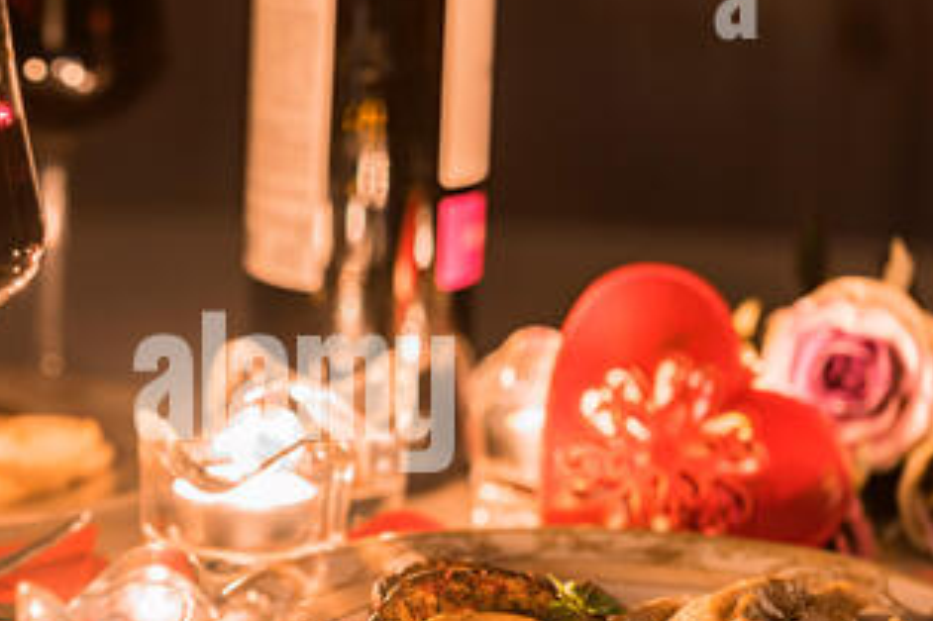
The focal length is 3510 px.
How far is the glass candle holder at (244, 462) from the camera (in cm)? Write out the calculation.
Opposite edges: (139, 476), (353, 476)
True span ~ 6.9 cm
Span in pixels = 353 - 139 = 214 px
Depth = focal length * true span / span in pixels = 3510 * 6.9 / 214 = 113.2 cm
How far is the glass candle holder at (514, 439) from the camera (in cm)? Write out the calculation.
Opposite edges: (517, 329), (495, 528)
True span ~ 7.2 cm
Span in pixels = sqrt((517 - 495)**2 + (528 - 329)**2) = 200 px
Depth = focal length * true span / span in pixels = 3510 * 7.2 / 200 = 126.4 cm
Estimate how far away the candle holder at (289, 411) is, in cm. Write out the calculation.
Opposite edges: (204, 430), (395, 430)
True span ~ 6.8 cm
Span in pixels = 395 - 204 = 191 px
Depth = focal length * true span / span in pixels = 3510 * 6.8 / 191 = 125.0 cm
